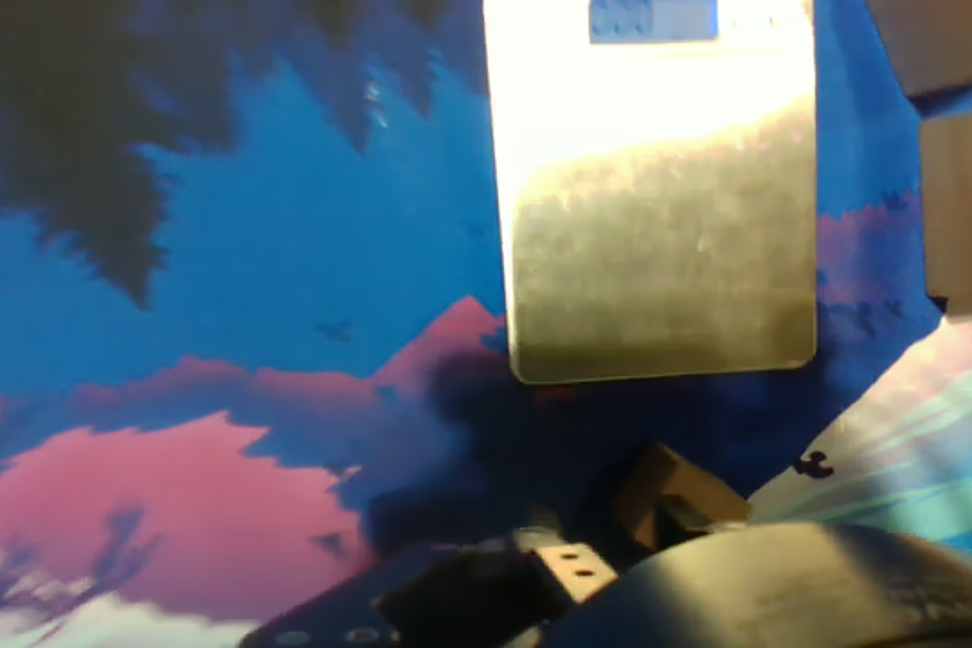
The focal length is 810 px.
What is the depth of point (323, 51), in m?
0.263
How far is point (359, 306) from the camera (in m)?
0.276
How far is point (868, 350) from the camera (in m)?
0.292
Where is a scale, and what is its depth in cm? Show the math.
Location: (654, 90)
Edge pixels: (498, 192), (815, 186)
Size in pixels = √((815 − 498)² + (192 − 186)²) = 317 px
True size ≈ 10.6 cm
Depth = focal length × true size / size in pixels = 810 × 10.6 / 317 = 27.1 cm
